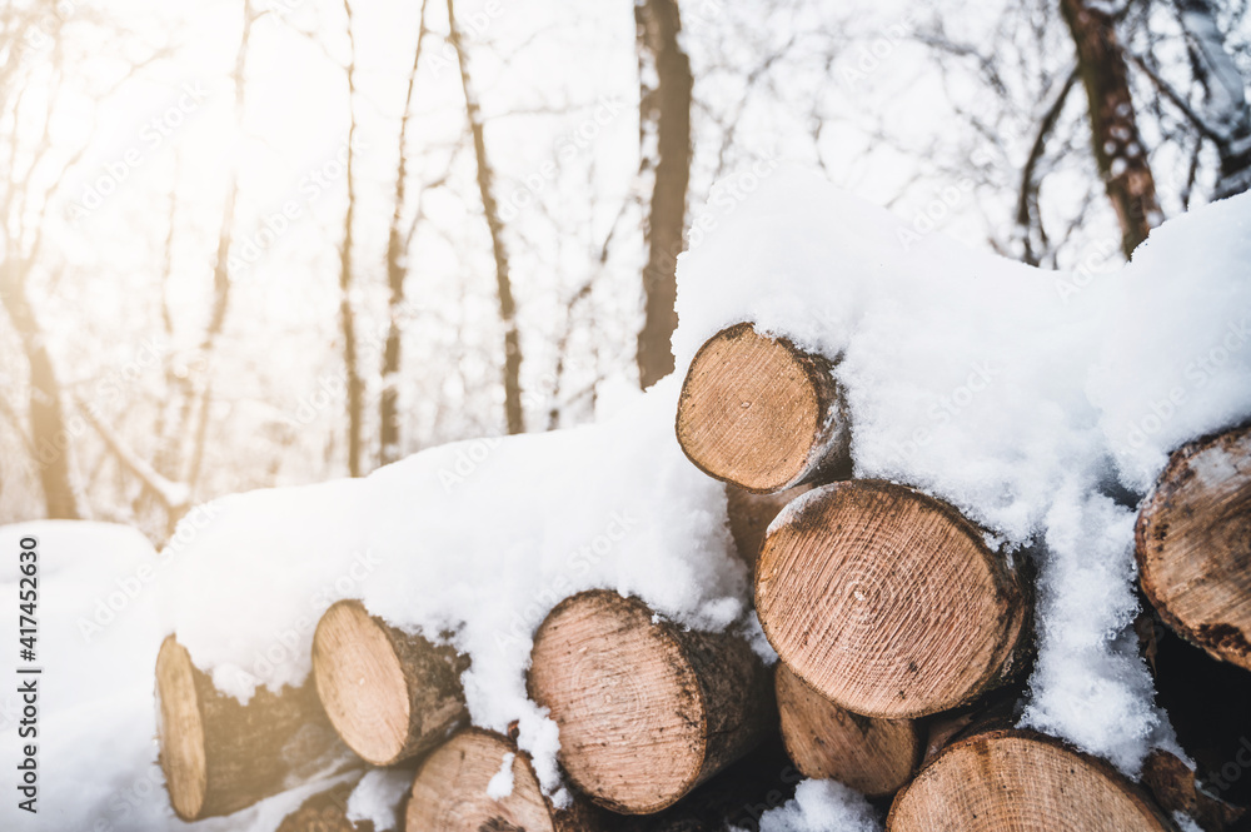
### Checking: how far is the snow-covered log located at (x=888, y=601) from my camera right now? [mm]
Estimated at 763 mm.

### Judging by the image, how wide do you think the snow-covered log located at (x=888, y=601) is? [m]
My estimate is 0.310 m.

